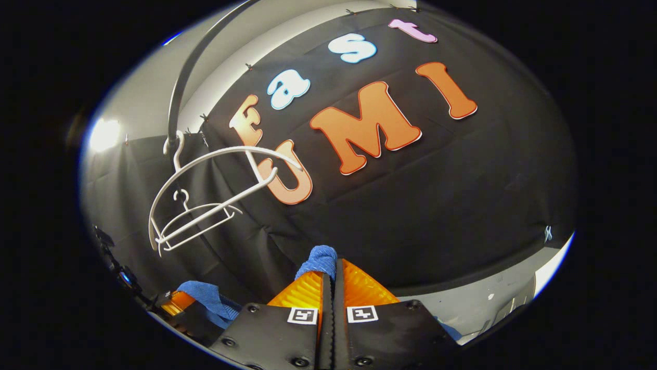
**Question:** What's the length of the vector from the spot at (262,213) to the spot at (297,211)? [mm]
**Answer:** 294mm

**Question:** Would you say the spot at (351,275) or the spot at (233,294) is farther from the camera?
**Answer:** the spot at (233,294)

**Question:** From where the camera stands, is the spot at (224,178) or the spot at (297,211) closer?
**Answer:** the spot at (297,211)

